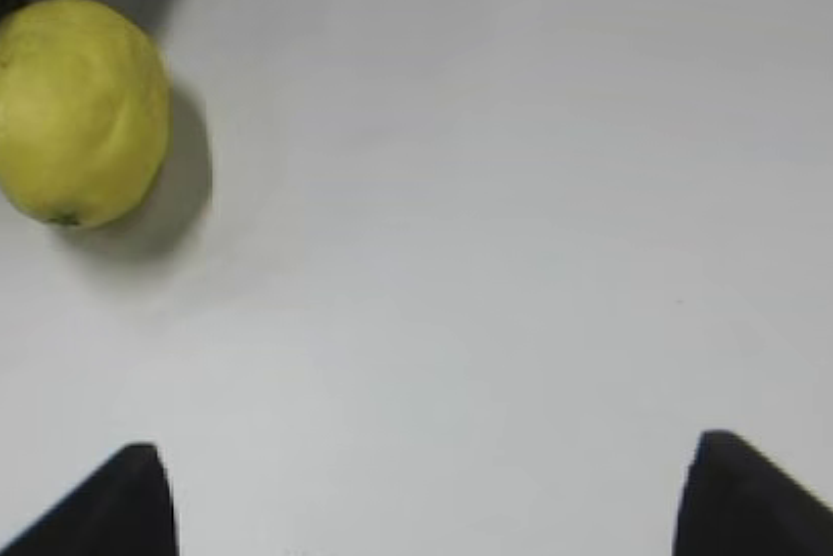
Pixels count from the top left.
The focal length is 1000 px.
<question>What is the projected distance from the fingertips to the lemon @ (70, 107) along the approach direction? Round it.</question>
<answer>22 cm</answer>
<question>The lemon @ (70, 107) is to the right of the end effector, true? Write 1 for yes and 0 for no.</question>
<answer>0</answer>
